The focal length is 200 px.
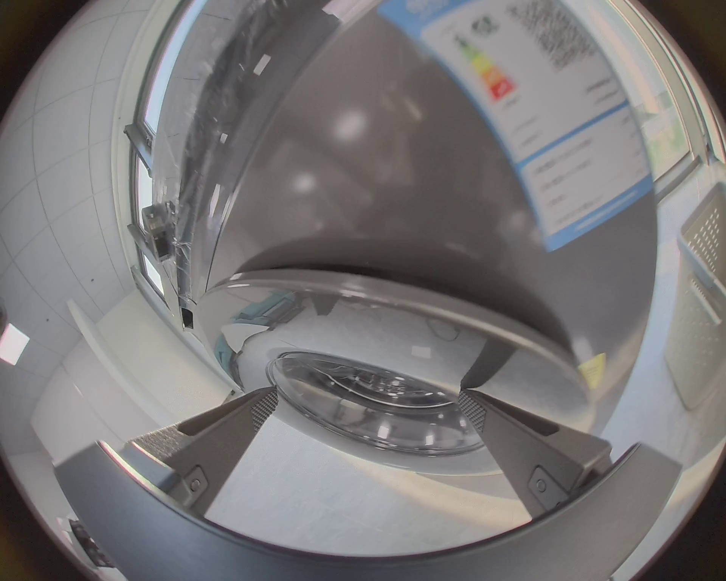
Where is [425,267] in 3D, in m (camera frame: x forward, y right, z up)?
(0.082, 0.025, 0.010)

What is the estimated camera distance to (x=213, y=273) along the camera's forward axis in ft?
0.428

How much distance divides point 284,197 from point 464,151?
7.5cm

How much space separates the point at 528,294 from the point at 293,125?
0.403 ft

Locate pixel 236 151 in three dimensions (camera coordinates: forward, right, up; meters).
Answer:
(0.071, -0.061, 0.066)

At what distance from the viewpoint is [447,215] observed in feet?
0.219

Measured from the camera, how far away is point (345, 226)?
0.081 m

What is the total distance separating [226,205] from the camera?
0.090 metres

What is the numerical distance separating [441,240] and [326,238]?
0.049 meters

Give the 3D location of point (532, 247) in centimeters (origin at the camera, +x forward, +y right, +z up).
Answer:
(6.2, 6.5, 1.7)

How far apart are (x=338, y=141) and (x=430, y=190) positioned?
38 millimetres

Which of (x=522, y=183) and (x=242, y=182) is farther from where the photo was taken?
(x=242, y=182)

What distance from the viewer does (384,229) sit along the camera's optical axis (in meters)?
0.077

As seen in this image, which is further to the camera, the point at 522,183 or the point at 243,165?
the point at 243,165

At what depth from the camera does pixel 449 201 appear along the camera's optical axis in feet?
0.209

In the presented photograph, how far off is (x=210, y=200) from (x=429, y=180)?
0.385ft

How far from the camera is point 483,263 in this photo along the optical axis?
0.240ft

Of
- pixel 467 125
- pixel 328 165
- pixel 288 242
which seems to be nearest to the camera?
pixel 467 125

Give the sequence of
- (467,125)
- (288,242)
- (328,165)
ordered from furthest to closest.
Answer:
1. (288,242)
2. (328,165)
3. (467,125)

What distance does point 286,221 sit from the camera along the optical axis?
0.088 m

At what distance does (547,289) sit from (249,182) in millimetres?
148

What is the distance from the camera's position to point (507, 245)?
0.065 meters
